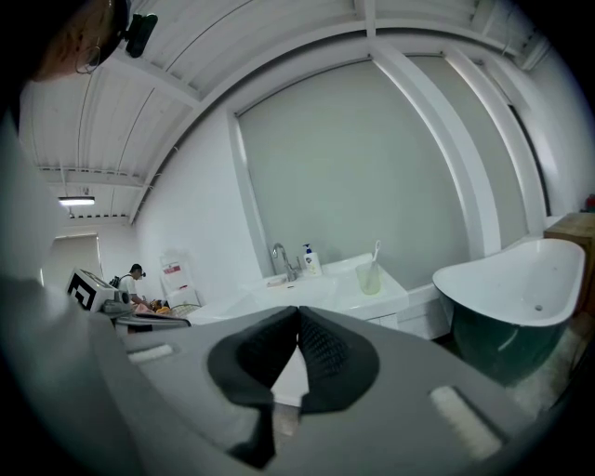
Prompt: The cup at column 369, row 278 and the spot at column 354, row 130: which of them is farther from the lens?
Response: The spot at column 354, row 130.

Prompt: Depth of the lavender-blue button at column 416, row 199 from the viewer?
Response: Not in frame.

